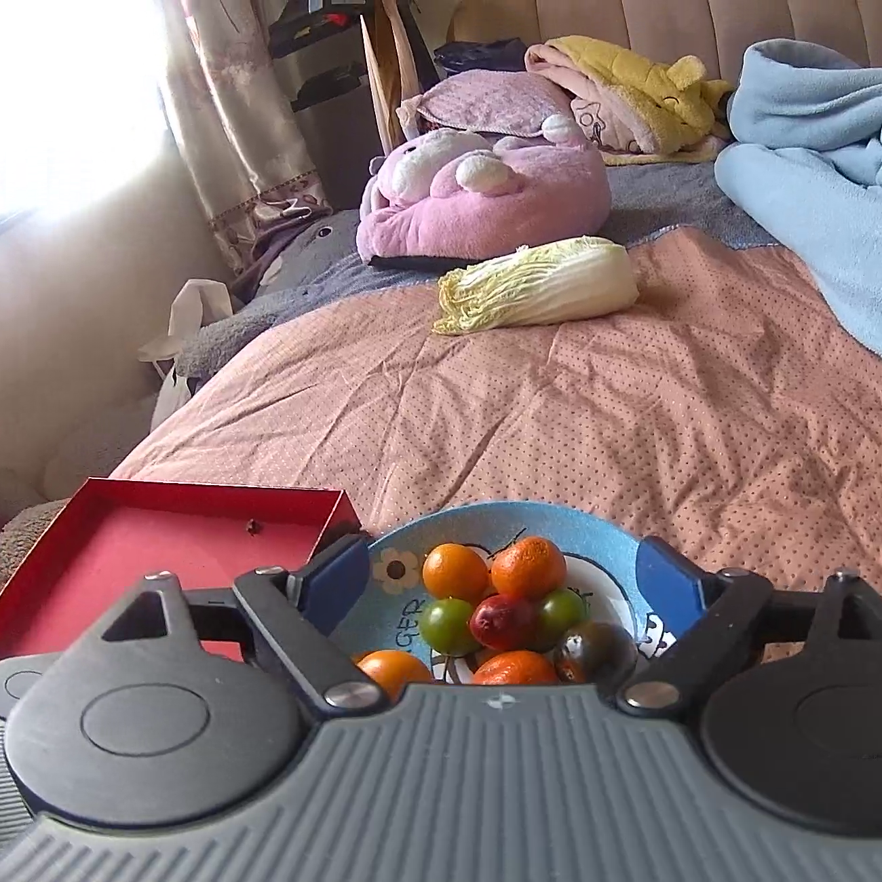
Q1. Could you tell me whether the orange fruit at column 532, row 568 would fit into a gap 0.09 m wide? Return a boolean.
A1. true

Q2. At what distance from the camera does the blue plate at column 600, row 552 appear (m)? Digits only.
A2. 0.269

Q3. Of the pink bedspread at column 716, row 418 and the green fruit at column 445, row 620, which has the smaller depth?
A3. green fruit

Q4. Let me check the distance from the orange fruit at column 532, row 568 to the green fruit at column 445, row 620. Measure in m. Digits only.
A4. 0.051

